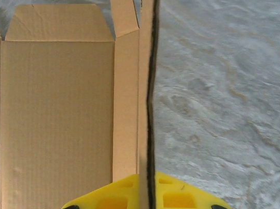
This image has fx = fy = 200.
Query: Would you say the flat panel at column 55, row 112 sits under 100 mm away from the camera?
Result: no
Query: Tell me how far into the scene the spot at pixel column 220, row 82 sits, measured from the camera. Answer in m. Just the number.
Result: 0.295
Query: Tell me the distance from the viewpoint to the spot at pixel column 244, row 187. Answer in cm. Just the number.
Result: 28.6
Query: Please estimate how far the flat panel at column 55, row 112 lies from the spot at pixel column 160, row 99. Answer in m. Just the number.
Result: 0.147
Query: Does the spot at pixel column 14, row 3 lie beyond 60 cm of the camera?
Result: no
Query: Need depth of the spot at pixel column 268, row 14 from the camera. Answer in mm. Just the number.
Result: 301
